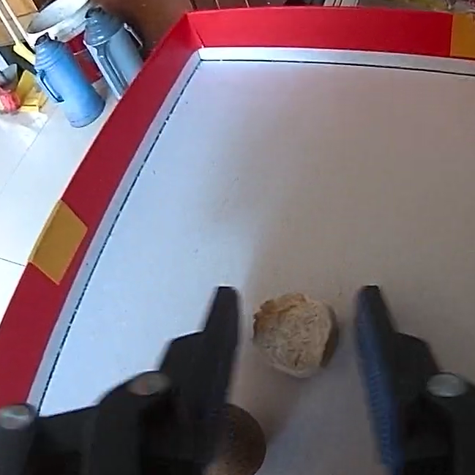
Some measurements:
<question>Tell me how wide the tan cut chunk at (293, 325) is. [centimeters]</question>
<answer>2.3 centimetres</answer>
<question>How much distance separates the camera from the tan cut chunk at (293, 325), in centimeters?</question>
<answer>11.5 centimetres</answer>
